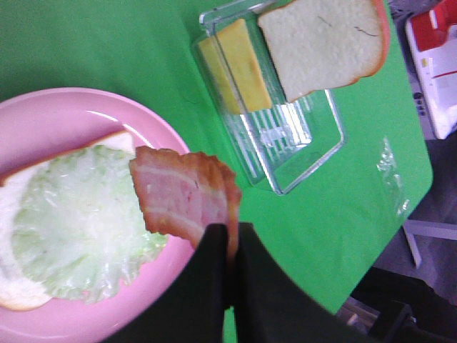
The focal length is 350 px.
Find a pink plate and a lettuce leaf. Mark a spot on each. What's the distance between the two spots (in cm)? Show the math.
Pink plate: at (72, 107), depth ≈ 28.0 cm
Lettuce leaf: at (78, 214), depth ≈ 26.5 cm
Gap in the image plane ≈ 8.2 cm
Depth gap = 28.0 − 26.5 = 1.5 cm
Straight-line distance = √(gap in the image plane² + depth gap²) = √(8.2² + 1.5²) = 8.3 cm
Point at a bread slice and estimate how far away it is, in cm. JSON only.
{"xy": [14, 208], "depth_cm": 24.4}
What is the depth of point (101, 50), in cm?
31.4
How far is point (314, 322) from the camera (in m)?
0.065
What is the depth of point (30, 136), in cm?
26.9
